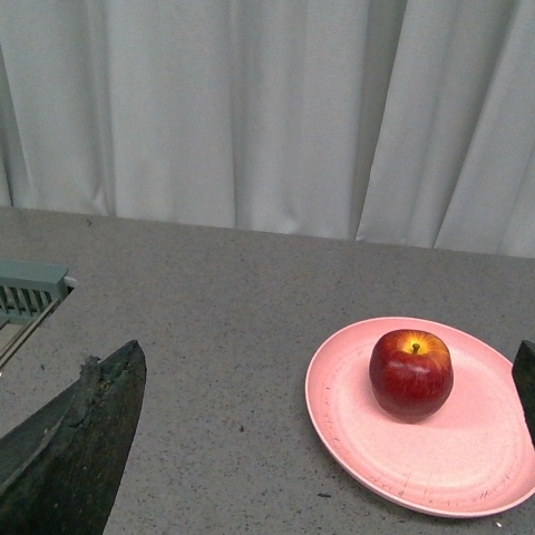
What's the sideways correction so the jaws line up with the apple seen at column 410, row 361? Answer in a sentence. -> The side offset from the fingertips to the apple seen at column 410, row 361 works out to 10.2 cm to the right.
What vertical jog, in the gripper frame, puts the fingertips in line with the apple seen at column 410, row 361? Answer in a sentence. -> The TCP, moving up or down in the gripper frame to center on the apple seen at column 410, row 361, needs to go 19.8 cm down.
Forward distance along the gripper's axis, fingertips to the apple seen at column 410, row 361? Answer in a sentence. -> Measured along the approach axis, the fingertips are short of the apple seen at column 410, row 361 by 22.3 cm.
